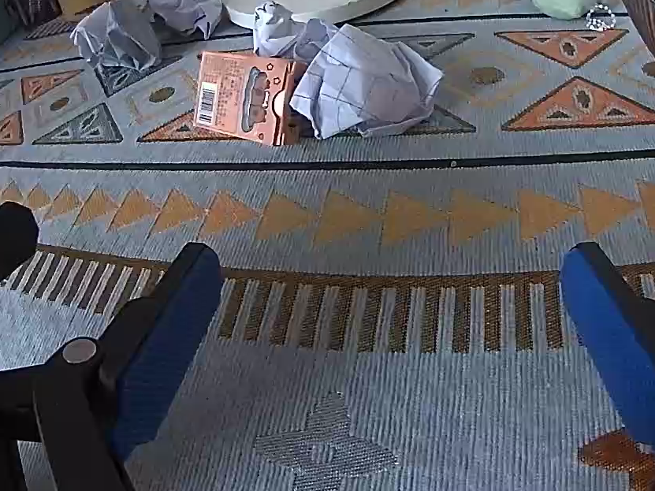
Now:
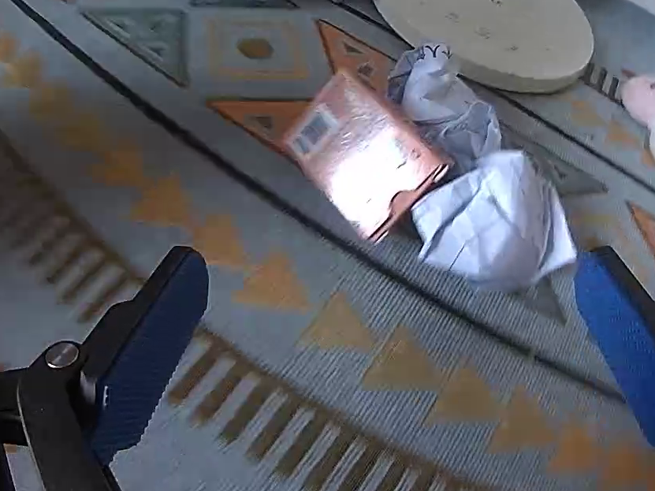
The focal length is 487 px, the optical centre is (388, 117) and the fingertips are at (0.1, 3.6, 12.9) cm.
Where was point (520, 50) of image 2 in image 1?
out of view
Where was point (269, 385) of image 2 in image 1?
[244, 280]
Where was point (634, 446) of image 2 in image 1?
[600, 187]
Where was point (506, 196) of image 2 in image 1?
[347, 55]
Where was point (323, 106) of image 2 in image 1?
[204, 83]
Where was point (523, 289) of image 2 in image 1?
[421, 122]
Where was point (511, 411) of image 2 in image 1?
[455, 211]
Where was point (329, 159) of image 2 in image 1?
[225, 112]
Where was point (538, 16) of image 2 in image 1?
out of view
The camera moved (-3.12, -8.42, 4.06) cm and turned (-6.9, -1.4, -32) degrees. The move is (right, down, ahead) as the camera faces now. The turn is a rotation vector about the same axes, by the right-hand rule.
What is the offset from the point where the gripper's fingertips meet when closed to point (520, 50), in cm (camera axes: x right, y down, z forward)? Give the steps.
In image 1: out of view, so can't triangulate
Depth: about 27.3 cm
Right of the camera: about 7.7 cm
Down from the camera: about -3.9 cm
From the fingertips = (right, down, depth) - fingertips = (7.7, -3.9, 27.3) - (0.1, 3.6, 12.9) = (7.6, -7.5, 14.4) cm
Would the fingertips close on that exact spot? no
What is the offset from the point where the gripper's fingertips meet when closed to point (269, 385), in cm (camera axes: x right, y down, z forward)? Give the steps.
In image 1: (244, 280)
Lens distortion: too large to triangulate
Depth: about 14.0 cm
Right of the camera: about -3.9 cm
Down from the camera: about 8.8 cm
From the fingertips = (right, down, depth) - fingertips = (-3.9, 8.8, 14.0) - (0.1, 3.6, 12.9) = (-4.0, 5.2, 1.1) cm
Would the fingertips close on that exact spot? no
